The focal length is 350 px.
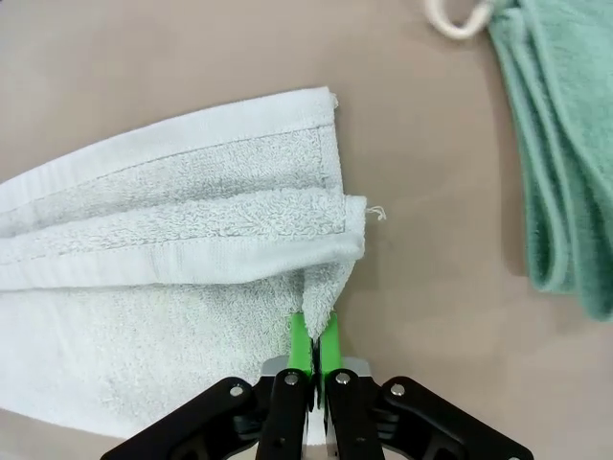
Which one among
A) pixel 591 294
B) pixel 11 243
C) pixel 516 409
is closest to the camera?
pixel 591 294

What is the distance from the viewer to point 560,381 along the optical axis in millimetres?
161

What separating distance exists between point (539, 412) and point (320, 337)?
0.542 feet

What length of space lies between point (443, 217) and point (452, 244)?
0.045 feet

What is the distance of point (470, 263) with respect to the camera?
0.149 meters

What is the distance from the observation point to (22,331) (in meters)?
0.175

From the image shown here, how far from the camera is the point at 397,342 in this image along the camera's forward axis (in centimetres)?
16.1

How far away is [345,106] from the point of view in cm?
13.8

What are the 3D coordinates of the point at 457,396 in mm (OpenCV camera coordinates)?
(82, 87, 166)

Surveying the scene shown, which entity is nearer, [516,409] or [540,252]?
[540,252]

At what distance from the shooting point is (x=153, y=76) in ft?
0.458

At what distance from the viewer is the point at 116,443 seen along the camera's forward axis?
19.8cm

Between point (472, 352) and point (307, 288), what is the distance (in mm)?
97

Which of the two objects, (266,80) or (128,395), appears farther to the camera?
(128,395)

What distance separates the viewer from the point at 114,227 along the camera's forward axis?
0.439 ft

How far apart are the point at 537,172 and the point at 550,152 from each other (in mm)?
11

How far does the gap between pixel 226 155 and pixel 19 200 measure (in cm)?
14.2

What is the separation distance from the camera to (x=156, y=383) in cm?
15.7

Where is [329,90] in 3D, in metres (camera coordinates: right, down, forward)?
(0.009, -0.062, 0.137)

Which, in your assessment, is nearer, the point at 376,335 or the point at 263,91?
the point at 263,91

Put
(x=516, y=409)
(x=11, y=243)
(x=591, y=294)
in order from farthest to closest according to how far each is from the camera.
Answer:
1. (x=516, y=409)
2. (x=11, y=243)
3. (x=591, y=294)

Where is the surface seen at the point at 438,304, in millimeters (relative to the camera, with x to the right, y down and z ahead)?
(61, 31, 155)

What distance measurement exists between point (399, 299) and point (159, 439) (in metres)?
0.117
